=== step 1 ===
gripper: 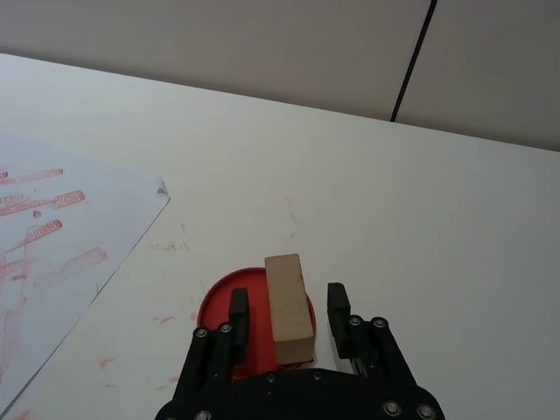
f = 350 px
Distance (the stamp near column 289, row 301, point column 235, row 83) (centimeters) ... 26.0
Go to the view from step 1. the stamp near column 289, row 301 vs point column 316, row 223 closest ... stamp near column 289, row 301
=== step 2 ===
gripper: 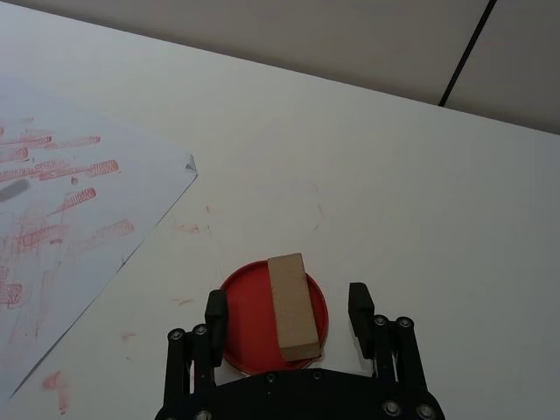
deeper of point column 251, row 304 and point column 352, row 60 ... point column 352, row 60
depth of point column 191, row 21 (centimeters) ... 34.0
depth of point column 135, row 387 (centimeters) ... 17.7
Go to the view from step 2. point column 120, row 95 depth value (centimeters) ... 30.4
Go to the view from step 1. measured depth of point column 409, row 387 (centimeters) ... 10.5
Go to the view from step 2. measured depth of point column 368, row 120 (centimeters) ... 27.9
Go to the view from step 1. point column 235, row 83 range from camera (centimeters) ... 34.9
